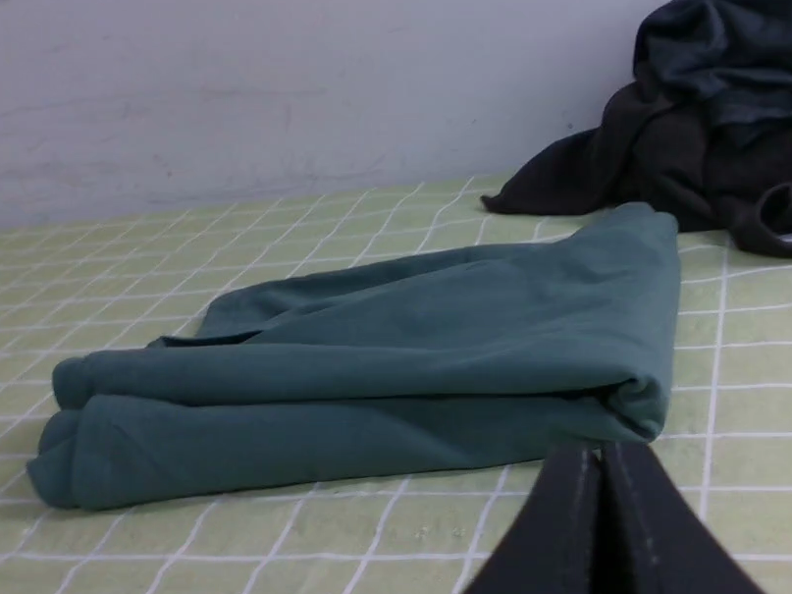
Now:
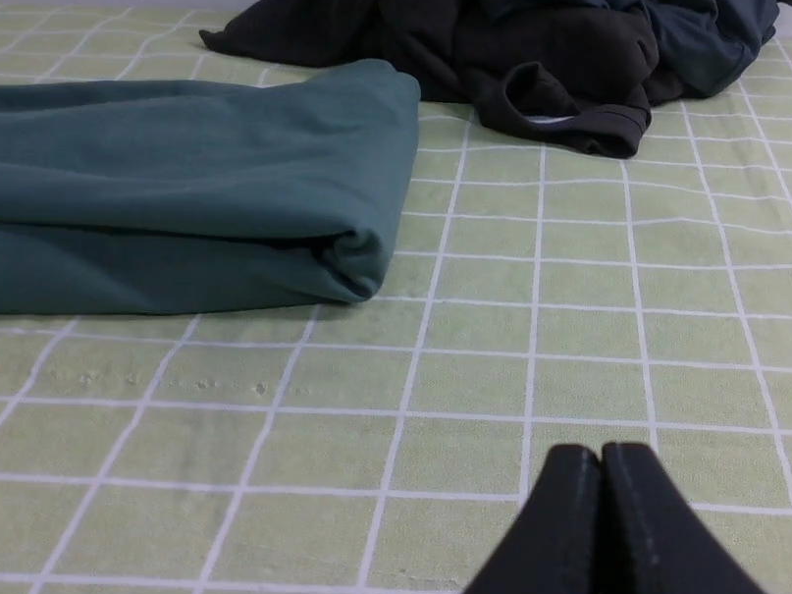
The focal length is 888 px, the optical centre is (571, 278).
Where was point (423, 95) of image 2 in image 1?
[680, 229]
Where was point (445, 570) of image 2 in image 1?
out of view
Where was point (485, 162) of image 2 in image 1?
[746, 287]
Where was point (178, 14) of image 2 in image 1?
[461, 182]
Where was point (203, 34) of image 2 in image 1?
[484, 199]
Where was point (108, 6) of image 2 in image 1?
[405, 185]
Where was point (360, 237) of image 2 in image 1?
[641, 383]
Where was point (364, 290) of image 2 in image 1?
[649, 432]
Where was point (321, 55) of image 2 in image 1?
[584, 203]
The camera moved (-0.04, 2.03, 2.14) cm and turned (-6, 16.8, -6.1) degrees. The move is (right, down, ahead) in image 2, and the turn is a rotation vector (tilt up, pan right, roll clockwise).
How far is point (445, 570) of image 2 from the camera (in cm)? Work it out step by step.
Same point in image 1: out of view, so can't triangulate
Depth by eye ≈ 29.0 cm
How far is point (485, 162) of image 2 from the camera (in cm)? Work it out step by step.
Same point in image 1: (746, 287)
Lens distortion: small
Corrected for the turn = (746, 287) rotated by (6, -16.8, 6.1) degrees = (487, 198)
Disparity in y = 198 − 162 = 36 px
Pixels from centre = 198 − 278 = -80 px
Depth = (focal length × move down − pixels from centre × move ahead) ÷ disparity = (888 × 2.03 − (-80) × 2.14) ÷ 36 = (1802.64 − (-171.2)) ÷ 36 = 1973.84 ÷ 36 = 54.8 cm
